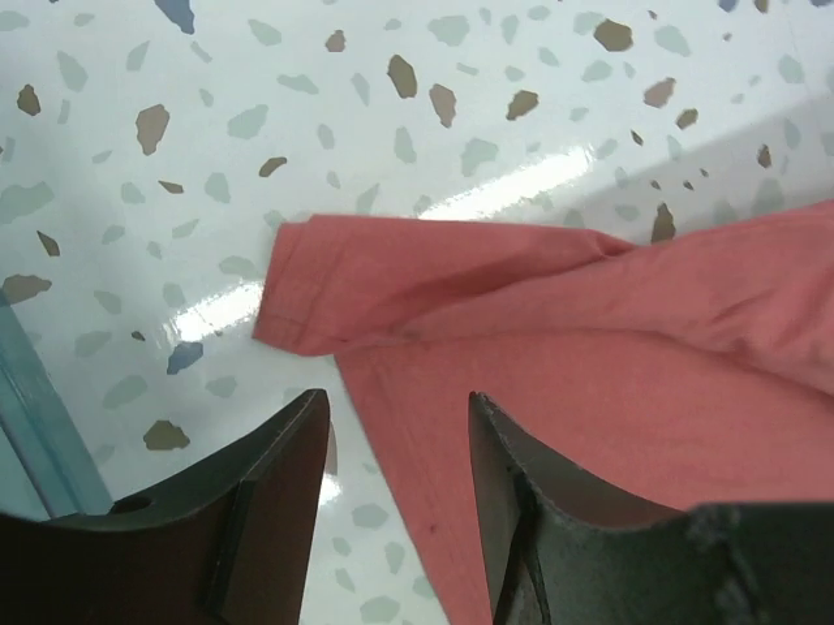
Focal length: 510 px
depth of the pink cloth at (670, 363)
27.7 cm
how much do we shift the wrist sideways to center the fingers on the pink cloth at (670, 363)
14.3 cm right
